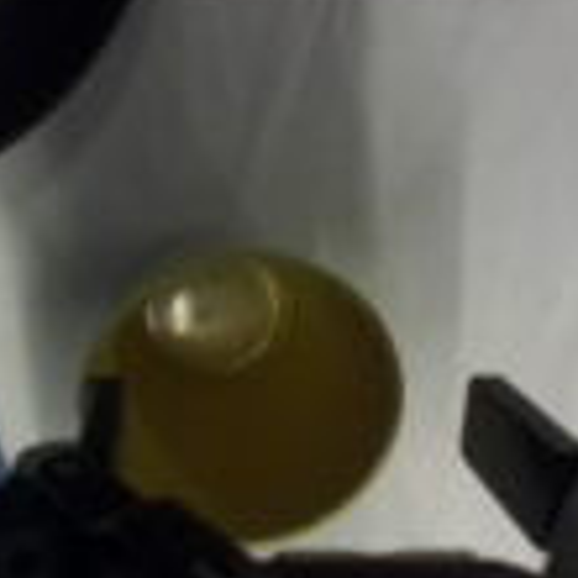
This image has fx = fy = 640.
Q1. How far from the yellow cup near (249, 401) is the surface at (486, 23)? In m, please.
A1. Somewhere around 0.148 meters.

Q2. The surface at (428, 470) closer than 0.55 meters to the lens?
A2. yes

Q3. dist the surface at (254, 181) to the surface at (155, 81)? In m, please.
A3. That's roughly 0.047 meters.

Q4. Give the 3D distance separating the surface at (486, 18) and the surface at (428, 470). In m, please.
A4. Around 0.167 meters.

